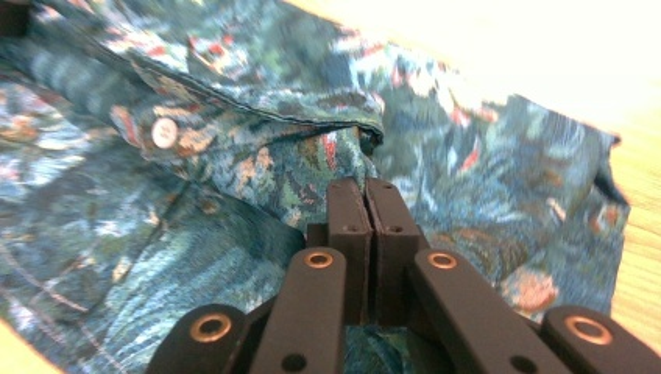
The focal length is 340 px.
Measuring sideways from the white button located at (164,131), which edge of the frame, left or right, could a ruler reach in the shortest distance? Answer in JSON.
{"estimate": "left"}
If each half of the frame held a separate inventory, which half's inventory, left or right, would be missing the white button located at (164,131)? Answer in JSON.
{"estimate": "right"}
